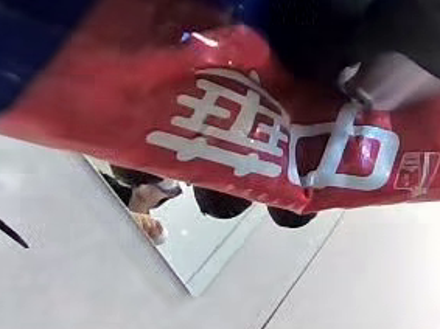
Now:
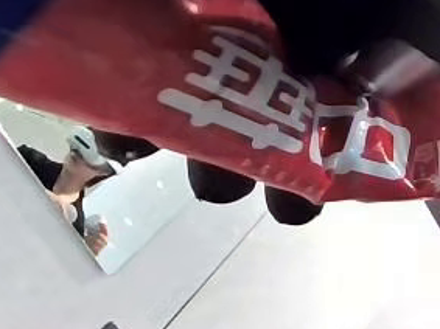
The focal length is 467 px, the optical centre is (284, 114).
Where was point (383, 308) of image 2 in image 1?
out of view
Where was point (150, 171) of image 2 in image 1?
hidden
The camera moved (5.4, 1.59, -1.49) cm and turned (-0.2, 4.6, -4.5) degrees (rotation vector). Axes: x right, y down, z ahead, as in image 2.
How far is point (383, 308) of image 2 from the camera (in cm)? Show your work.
In image 1: out of view, so can't triangulate
Depth by eye ≈ 151.5 cm
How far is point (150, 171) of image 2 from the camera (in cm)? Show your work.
In image 1: hidden, so can't triangulate
Depth by eye ≈ 73.9 cm
